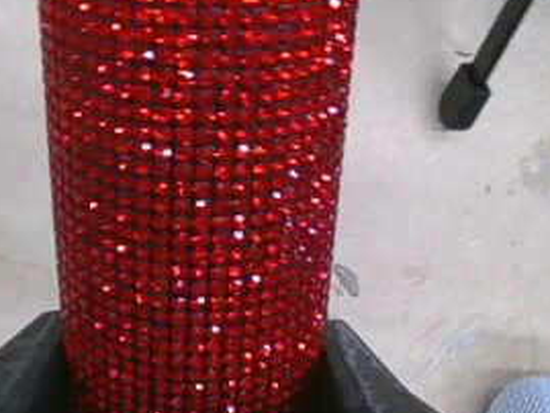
Q: What is the distance between the camera and the red microphone at <201, 101> in inches? Round it. Format: JSON
A: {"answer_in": 4}
Q: how far away is the spot at <25, 264> from the camera in this shot
In inches, please. Round it. Format: JSON
A: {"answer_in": 10}
Q: What's the depth of the spot at <217, 19> in this frame in inches? Round it. Format: JSON
A: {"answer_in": 4}
Q: Tell me how far into the scene the spot at <508, 23> sits, measured from the camera. In inches, please. Round it. Format: JSON
A: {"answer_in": 11}
Q: Can you estimate how far the red microphone at <201, 101> is from the spot at <508, 23> in inches? Round it. Format: JSON
A: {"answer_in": 8}
Q: The spot at <107, 242> is how far from the camera in inches? Round it. Format: JSON
A: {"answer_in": 4}
Q: how far is the spot at <107, 242> from the spot at <444, 287> in real life
In inches, please. Round it. Format: JSON
A: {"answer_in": 9}
